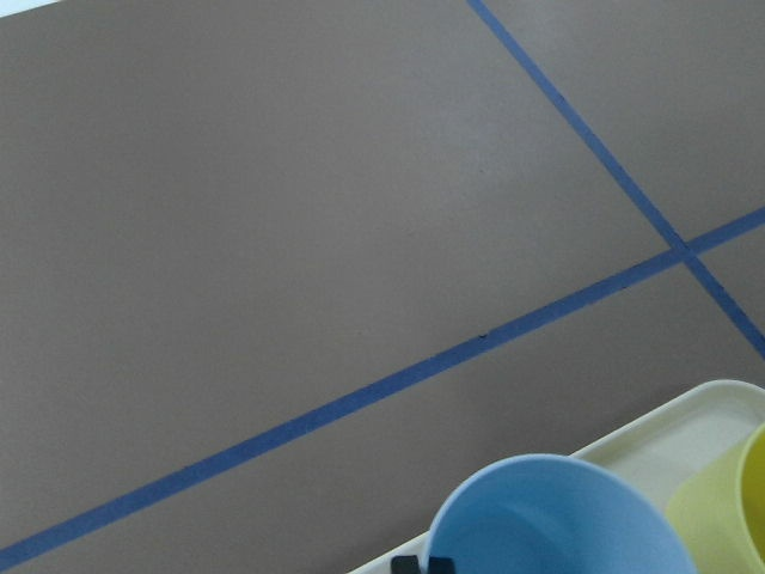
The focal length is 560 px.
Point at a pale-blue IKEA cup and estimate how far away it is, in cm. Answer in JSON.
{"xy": [532, 513], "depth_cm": 21.3}
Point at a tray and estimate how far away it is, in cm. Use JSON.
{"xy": [673, 441], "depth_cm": 27.5}
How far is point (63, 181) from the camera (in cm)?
35.6
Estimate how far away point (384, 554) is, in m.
0.254
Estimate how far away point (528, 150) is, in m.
0.366
